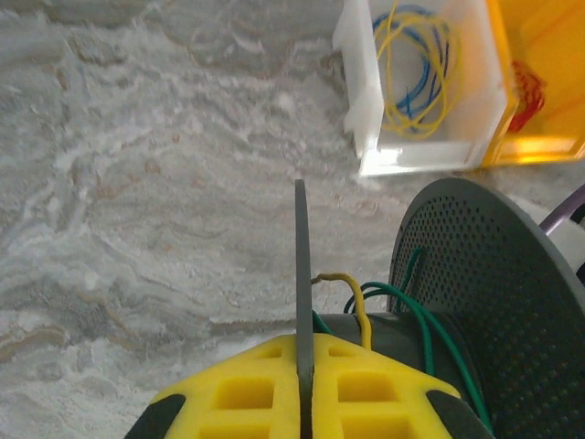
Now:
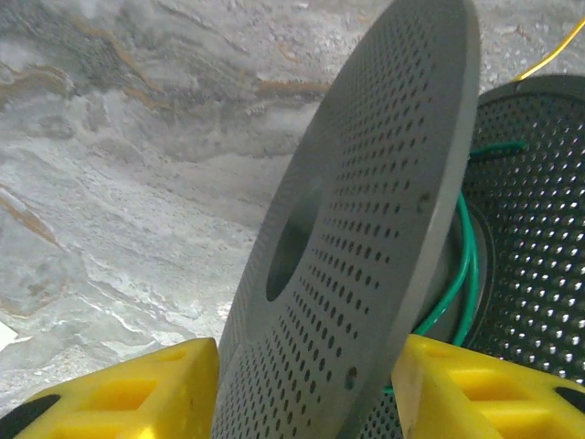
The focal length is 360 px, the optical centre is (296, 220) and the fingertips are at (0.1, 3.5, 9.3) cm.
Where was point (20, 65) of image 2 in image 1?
[32, 326]
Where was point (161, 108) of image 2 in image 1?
[135, 349]
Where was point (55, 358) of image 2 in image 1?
out of view
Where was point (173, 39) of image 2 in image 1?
[149, 299]
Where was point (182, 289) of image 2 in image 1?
out of view
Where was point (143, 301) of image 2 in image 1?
out of view
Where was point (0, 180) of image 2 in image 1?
out of view
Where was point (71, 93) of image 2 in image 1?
[67, 344]
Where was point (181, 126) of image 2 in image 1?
[150, 362]
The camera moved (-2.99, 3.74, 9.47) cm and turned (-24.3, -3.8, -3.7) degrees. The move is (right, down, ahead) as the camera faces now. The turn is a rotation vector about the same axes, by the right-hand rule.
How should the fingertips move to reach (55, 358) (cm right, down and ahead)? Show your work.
Same point in image 1: out of view, so can't triangulate
Depth by eye ≈ 26.3 cm
Right of the camera ≈ -17.9 cm
Down from the camera ≈ 10.3 cm
Offset = (right, down, depth) - fingertips = (-17.9, 10.3, 26.3) - (0.1, 3.5, 9.3) = (-18.0, 6.8, 17.0) cm
If I closed now, would that point be between the fingertips? no
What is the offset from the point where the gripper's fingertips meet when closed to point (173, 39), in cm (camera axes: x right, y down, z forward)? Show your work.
Same point in image 1: (149, 299)
Lens distortion: small
Corrected for the turn = (149, 299) rotated by (24.3, 3.8, 3.7) degrees = (176, 135)
Shift in y = 135 - 39 = 96 px
Pixels from centre = 135 - 220 = -85 px
Depth = (focal length × move down - pixels from centre × move ahead) / shift = (360 × 3.74 - (-85) × 9.47) / 96 = (1346.4 - (-804.95)) / 96 = 2151.35 / 96 = 22.4 cm
Right of the camera = (x - centre x) × depth / focal length = (173 - 296) × 22.4 / 360 = -7.7 cm
Down from the camera = (y - centre y) × depth / focal length = (39 - 220) × 22.4 / 360 = -11.3 cm
Offset = (right, down, depth) - fingertips = (-7.7, -11.3, 22.4) - (0.1, 3.5, 9.3) = (-7.8, -14.8, 13.1) cm
If I closed now, would that point be between the fingertips? no
